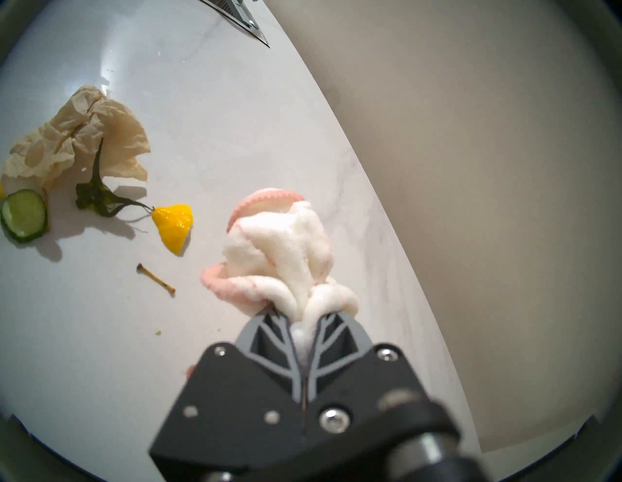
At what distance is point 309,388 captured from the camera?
6.2cm

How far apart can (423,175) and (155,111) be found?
805mm

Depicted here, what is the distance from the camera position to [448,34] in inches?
25.81

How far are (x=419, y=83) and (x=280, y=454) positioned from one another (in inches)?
39.04

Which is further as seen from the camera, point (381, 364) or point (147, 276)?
point (147, 276)

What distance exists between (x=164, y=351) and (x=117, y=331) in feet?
0.093

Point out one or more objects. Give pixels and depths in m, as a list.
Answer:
- cloth (280, 256): 0.097 m
- small stick (155, 278): 0.138 m
- green stem (98, 199): 0.121 m

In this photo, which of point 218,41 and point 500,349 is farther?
point 500,349

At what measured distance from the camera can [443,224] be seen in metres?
0.771

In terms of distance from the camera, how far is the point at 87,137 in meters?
0.101

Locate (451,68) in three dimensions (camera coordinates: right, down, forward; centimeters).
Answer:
(48.4, -56.8, 67.8)

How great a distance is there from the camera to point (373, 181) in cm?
87.7

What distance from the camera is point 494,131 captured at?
2.123 ft

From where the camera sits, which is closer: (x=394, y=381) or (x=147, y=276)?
(x=394, y=381)

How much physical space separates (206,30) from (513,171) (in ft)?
2.879

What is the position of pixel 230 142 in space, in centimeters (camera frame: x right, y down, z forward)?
(-8.7, -11.0, 26.2)

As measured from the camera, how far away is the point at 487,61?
611 mm

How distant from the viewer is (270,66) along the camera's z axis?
0.500 m
